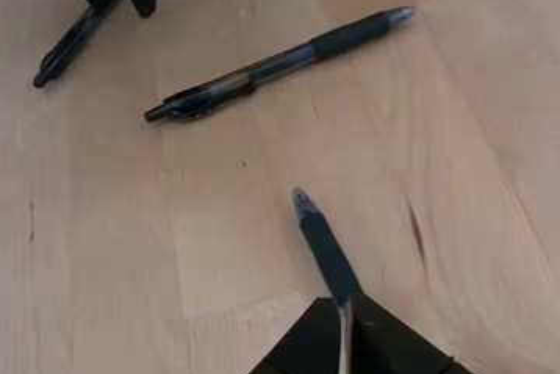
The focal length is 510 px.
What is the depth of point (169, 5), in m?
0.289
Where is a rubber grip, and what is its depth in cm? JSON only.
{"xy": [368, 28], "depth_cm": 24.7}
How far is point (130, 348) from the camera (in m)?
0.197
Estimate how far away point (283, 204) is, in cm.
21.6
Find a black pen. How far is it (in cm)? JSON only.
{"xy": [197, 100], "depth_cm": 24.4}
